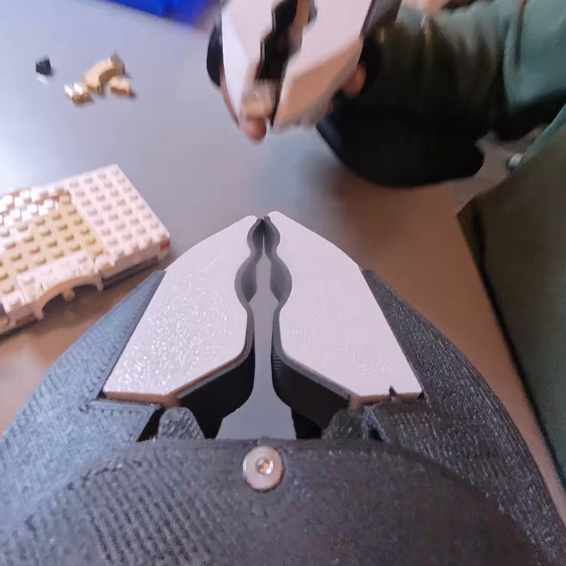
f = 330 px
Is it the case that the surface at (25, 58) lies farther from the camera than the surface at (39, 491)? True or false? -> true
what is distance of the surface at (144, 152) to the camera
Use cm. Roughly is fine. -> 24 cm
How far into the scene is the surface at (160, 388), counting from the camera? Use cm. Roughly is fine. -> 7 cm
